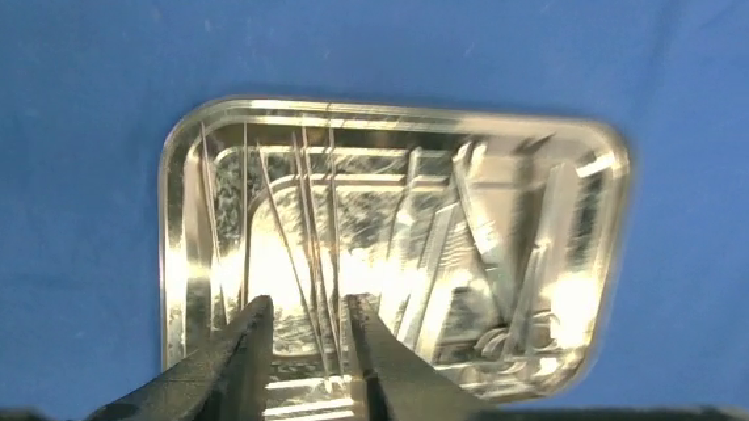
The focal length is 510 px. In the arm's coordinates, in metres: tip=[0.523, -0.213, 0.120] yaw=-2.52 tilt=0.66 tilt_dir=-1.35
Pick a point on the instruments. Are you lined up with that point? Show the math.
Instruments: at (436, 256)
Where the gripper would land, going straight down: (260, 226)
Offset right in the picture ≈ 0.090 m
Offset up in the picture ≈ -0.022 m
Picture right, in the arm's axes = (cos(yaw), sin(yaw)) = (cos(-2.52), sin(-2.52)) = (-0.813, -0.582)
Picture up, in the arm's axes = (-sin(yaw), cos(yaw)) = (0.582, -0.813)
Move = offset right × picture right + offset up × picture up = 0.090 × (-0.813, -0.582) + (-0.022) × (0.582, -0.813) = (-0.086, -0.034) m
Target = tip + move = (0.523, -0.213) + (-0.086, -0.034) = (0.437, -0.247) m
Length of the move = √((-0.086)² + (-0.034)²) = 0.092 m
Lined up (within 0.02 m)? 0.092 ≥ 0.02, so no
